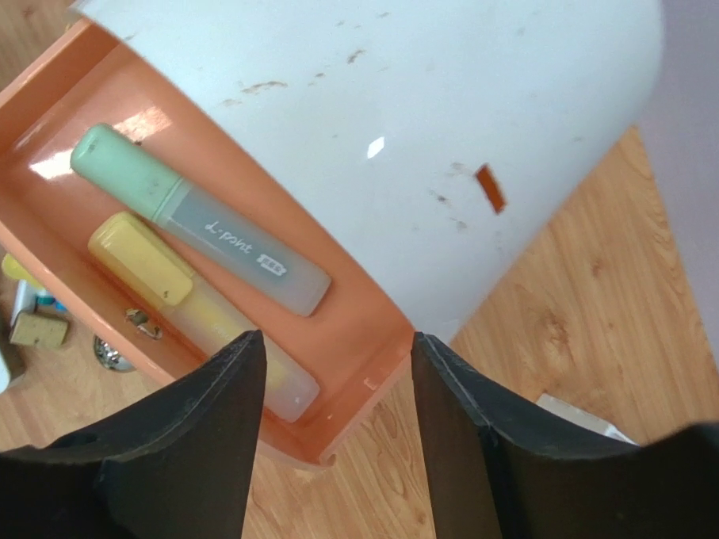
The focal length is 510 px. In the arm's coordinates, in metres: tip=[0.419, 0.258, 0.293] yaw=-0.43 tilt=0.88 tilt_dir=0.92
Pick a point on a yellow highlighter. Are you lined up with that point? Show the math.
Yellow highlighter: pixel (128, 248)
Spot straight below the gripper: (294, 317)
Offset right in the picture ≈ -0.068 m
Offset up in the picture ≈ 0.030 m
Picture right, in the arm's axes = (cos(yaw), sin(yaw)) = (cos(-0.43), sin(-0.43)) = (0.909, -0.417)
Picture up, in the arm's axes = (-sin(yaw), cos(yaw)) = (0.417, 0.909)
Move = offset right × picture right + offset up × picture up = -0.068 × (0.909, -0.417) + 0.030 × (0.417, 0.909) = (-0.049, 0.056) m
New position = tip + move = (0.419, 0.258) + (-0.049, 0.056) = (0.370, 0.314) m
Distance to move = √((-0.049)² + 0.056²) = 0.074 m
Lined up (within 0.02 m)? 0.074 ≥ 0.02, so no
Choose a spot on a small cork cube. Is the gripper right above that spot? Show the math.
Small cork cube: pixel (40, 330)
Spot straight below the gripper: (294, 317)
Offset right in the picture ≈ -0.156 m
Offset up in the picture ≈ -0.020 m
Picture right, in the arm's axes = (cos(yaw), sin(yaw)) = (cos(-0.43), sin(-0.43)) = (0.909, -0.417)
Picture up, in the arm's axes = (-sin(yaw), cos(yaw)) = (0.417, 0.909)
Move = offset right × picture right + offset up × picture up = -0.156 × (0.909, -0.417) + (-0.020) × (0.417, 0.909) = (-0.150, 0.047) m
New position = tip + move = (0.419, 0.258) + (-0.150, 0.047) = (0.269, 0.305) m
Distance to move = √((-0.150)² + 0.047²) = 0.157 m
Lined up (within 0.02 m)? 0.157 ≥ 0.02, so no
